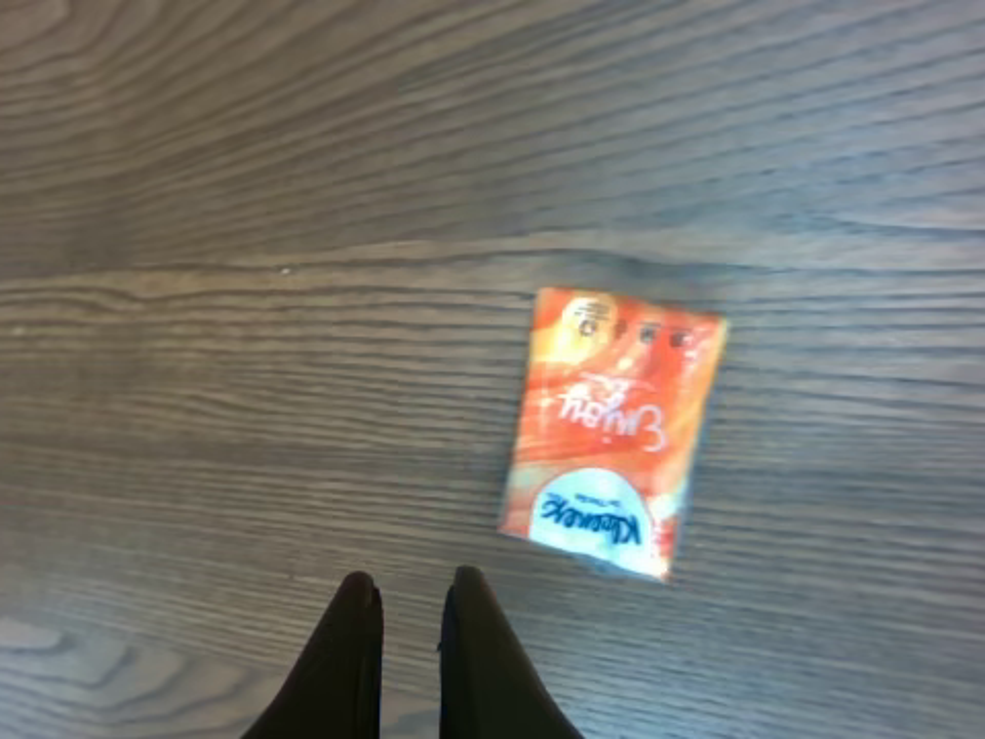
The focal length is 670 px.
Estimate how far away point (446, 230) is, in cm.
23.0
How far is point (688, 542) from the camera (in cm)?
20.4
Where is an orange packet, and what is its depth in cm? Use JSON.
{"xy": [624, 352], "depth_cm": 18.7}
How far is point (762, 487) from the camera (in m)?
0.20
